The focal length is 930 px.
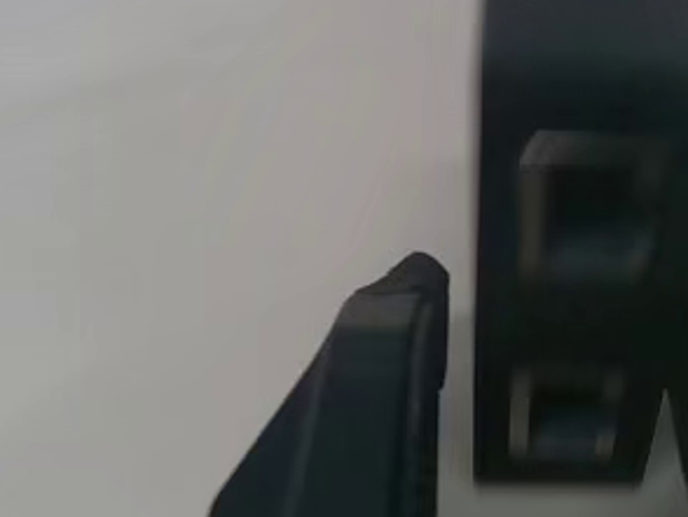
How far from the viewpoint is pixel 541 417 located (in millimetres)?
91

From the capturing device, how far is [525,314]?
0.083 meters

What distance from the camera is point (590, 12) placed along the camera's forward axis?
72 millimetres

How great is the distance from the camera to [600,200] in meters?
0.074

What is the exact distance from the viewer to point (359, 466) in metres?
0.064

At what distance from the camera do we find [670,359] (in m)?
0.084

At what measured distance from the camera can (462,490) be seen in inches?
3.86

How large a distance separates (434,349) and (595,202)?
0.019 meters

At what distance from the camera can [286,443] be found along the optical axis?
0.225ft

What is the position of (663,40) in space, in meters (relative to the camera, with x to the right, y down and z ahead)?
(0.025, -0.017, 0.069)

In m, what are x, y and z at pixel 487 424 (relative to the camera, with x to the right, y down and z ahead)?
(0.015, 0.017, 0.093)

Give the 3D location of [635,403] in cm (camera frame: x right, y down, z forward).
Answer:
(2.8, 1.4, 8.8)

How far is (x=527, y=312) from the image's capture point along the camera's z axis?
83 mm
